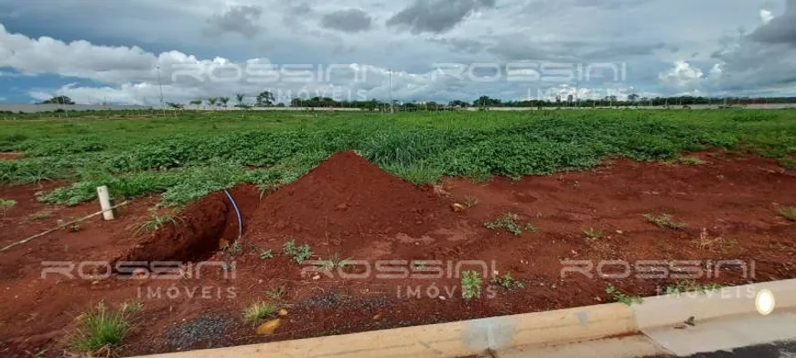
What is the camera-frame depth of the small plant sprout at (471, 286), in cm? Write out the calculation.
Opposite edges: (471, 270), (471, 299)
True span across the line of sight ~ 21.0 cm
Span in the image = 299 - 270 = 29 px
Focal length ~ 400 px
Depth = focal length * true span / span in the image = 400 * 21.0 / 29 = 289.7 cm
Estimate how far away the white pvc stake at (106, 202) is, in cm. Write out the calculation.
Opposite edges: (101, 185), (110, 220)
True span across the line of sight ~ 39.0 cm
Span in the image = sqrt((110 - 101)**2 + (220 - 185)**2) = 36 px
Depth = focal length * true span / span in the image = 400 * 39.0 / 36 = 433.3 cm
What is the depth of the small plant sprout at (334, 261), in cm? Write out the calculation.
Opposite edges: (327, 269), (348, 257)
True span across the line of sight ~ 19.8 cm
Span in the image = sqrt((348 - 327)**2 + (269 - 257)**2) = 24 px
Depth = focal length * true span / span in the image = 400 * 19.8 / 24 = 330.0 cm
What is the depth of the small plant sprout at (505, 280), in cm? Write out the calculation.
Opposite edges: (494, 276), (523, 288)
True span across the line of sight ~ 23.3 cm
Span in the image = sqrt((523 - 494)**2 + (288 - 276)**2) = 31 px
Depth = focal length * true span / span in the image = 400 * 23.3 / 31 = 300.6 cm
